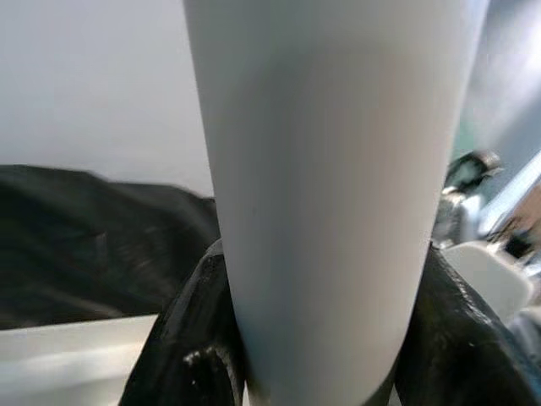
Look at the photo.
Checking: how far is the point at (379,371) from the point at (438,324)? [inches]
0.5 in
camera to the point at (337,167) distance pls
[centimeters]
5.0 cm
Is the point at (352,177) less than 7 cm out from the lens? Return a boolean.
True
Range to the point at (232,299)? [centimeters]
6.2 cm
